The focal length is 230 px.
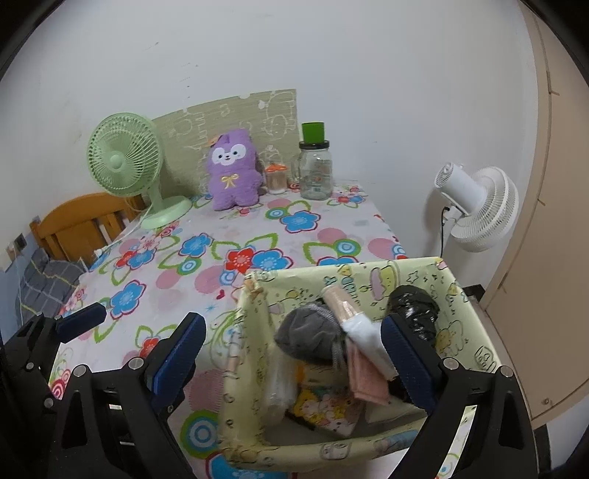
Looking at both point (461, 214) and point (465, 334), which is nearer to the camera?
point (465, 334)

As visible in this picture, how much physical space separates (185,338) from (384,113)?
27.67 inches

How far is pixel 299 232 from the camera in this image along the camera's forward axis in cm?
43.8

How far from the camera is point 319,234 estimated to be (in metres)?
0.424

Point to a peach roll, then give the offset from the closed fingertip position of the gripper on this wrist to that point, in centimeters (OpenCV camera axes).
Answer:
[341,296], offset (3.9, 0.0, 5.6)

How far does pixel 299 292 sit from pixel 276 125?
53.5cm

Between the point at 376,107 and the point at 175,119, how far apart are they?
23.21 inches

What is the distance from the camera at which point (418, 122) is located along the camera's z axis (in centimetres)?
53.7

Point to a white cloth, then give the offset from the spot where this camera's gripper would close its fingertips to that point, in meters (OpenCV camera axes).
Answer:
(364, 331), offset (0.054, 0.024, 0.032)

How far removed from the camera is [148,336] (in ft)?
0.862

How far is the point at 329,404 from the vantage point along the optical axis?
0.525 ft

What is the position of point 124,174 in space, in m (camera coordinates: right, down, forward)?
(-0.390, -0.182, 0.397)

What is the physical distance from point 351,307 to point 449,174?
1.834ft

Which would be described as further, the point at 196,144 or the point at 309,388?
the point at 196,144

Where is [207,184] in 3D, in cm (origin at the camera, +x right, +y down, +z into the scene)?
(-26.9, -21.7, 66.0)

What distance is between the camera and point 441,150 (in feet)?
1.911

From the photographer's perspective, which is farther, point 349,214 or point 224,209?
point 224,209

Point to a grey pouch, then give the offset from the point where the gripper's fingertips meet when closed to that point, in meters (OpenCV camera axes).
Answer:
[306,335], offset (0.009, 0.027, 0.038)

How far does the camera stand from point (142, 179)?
1.430 feet

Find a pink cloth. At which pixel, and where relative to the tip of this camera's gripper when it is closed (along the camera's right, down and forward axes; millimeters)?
[367,379], offset (54, 57, 14)

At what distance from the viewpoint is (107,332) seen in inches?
10.36

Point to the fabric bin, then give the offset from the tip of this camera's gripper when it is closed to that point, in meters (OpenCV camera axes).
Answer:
(475, 324), offset (0.146, 0.022, 0.003)
